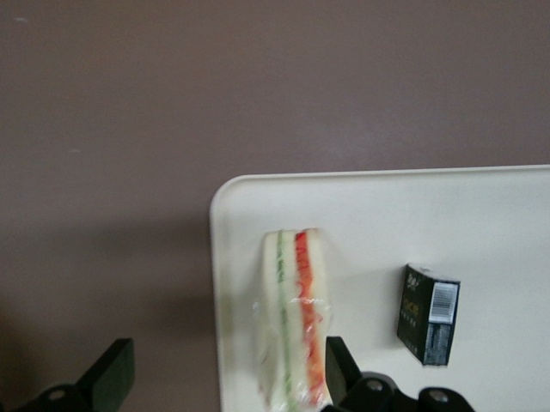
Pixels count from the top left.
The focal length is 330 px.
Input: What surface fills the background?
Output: A plain brown surface
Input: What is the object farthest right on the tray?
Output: It is a small dark box with a white barcode label.
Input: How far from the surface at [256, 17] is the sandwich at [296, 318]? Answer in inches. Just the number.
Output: 10.2
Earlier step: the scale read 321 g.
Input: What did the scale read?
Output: The scale read 321 g.
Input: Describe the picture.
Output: A wrapped sandwich and a small dark box with a barcode label sit on a white tray on a brown surface, with dark gripper fingers at the bottom edge.
